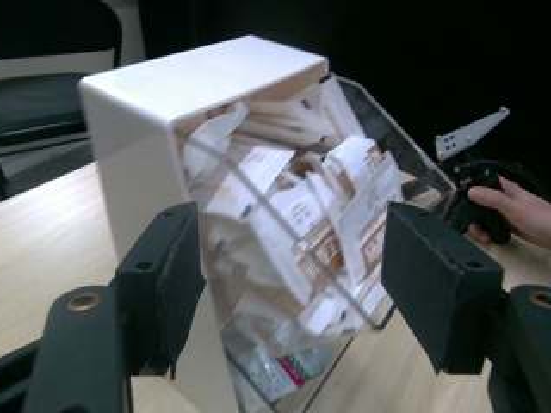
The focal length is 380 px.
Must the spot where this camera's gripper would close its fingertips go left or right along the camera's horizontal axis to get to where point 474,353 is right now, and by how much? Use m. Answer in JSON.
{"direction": "right", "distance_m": 0.035}

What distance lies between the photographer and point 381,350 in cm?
37.6

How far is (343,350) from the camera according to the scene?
36.9 centimetres

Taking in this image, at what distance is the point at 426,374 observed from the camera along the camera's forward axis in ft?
1.192

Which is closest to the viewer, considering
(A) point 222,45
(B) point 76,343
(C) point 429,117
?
(B) point 76,343

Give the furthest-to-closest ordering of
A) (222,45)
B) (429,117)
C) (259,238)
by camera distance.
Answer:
(429,117)
(222,45)
(259,238)

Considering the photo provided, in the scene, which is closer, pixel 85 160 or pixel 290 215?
pixel 290 215

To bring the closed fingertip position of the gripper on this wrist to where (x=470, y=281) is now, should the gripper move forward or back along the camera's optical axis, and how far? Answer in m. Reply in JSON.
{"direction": "back", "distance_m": 0.043}

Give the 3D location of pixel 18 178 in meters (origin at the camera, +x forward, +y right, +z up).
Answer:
(1.463, -1.050, 0.116)

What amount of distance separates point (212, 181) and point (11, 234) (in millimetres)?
359

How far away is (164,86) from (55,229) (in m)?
0.338

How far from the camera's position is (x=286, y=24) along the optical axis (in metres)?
1.044

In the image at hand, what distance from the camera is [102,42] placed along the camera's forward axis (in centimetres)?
104.9

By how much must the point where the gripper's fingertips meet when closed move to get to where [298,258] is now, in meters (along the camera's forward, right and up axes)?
(0.061, 0.007, -0.017)

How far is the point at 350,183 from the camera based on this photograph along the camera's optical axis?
217 mm

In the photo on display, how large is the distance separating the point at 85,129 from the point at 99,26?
321mm

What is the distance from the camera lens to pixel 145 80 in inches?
7.21

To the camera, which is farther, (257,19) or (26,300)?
(257,19)

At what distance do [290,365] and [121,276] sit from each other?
22.0 cm

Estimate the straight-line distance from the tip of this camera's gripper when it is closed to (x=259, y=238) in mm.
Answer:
57

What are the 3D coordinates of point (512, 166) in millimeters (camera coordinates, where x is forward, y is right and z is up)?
(447, 275, 47)

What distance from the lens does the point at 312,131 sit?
9.29 inches

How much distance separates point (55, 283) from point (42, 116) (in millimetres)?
929

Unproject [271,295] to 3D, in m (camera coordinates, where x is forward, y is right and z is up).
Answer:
(0.192, -0.002, -0.045)

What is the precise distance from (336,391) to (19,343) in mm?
286

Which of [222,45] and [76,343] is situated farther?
[222,45]

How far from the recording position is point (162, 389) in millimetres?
309
